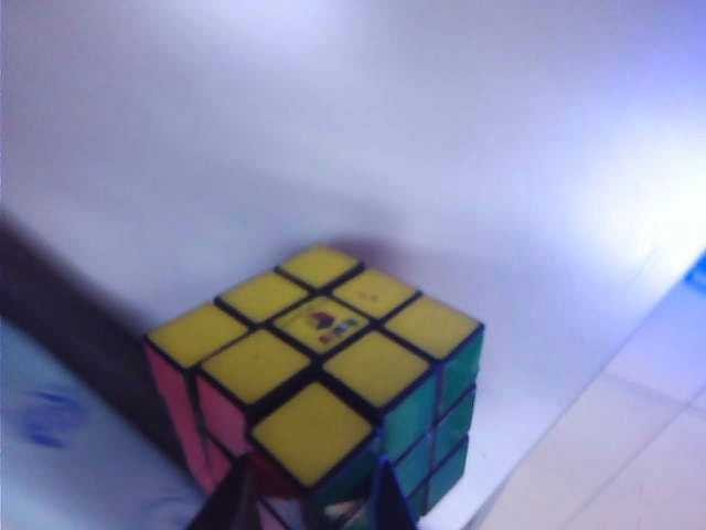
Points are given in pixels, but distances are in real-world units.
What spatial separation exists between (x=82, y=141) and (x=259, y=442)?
116 mm

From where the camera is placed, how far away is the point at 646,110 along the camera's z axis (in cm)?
13.0

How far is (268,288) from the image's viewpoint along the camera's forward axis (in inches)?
4.99

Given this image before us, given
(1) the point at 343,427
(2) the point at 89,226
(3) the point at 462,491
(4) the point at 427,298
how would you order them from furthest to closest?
(3) the point at 462,491 → (2) the point at 89,226 → (4) the point at 427,298 → (1) the point at 343,427

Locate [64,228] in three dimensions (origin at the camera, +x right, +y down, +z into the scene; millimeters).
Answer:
(-102, -13, 172)

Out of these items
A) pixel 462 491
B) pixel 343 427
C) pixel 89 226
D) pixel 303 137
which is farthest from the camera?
pixel 462 491

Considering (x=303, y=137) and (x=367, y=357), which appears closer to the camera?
(x=367, y=357)

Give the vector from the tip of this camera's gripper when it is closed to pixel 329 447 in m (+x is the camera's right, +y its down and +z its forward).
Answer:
(0.003, -0.005, -0.005)

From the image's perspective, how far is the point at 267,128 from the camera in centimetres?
14.5

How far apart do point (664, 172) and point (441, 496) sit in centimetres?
10.7

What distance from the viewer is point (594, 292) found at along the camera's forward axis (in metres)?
0.159

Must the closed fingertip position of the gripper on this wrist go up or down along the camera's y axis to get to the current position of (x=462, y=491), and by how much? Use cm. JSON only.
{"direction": "down", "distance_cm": 5.8}

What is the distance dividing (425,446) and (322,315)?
38 millimetres

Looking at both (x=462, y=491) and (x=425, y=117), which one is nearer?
(x=425, y=117)

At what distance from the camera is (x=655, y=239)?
14.7cm

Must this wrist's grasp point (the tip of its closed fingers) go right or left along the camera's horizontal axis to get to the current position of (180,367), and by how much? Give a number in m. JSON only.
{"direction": "left", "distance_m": 0.029}

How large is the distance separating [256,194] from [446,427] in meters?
0.089

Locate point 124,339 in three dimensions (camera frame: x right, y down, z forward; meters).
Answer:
(-0.087, 0.027, 0.184)

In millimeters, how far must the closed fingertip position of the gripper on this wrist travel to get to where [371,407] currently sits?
15

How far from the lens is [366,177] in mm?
149

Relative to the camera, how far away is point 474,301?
166 mm

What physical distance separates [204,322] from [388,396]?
4.7 cm

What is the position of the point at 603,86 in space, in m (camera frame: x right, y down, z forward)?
(0.062, -0.046, 0.128)

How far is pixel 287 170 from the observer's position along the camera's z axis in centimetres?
15.1

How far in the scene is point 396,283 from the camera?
0.421 ft
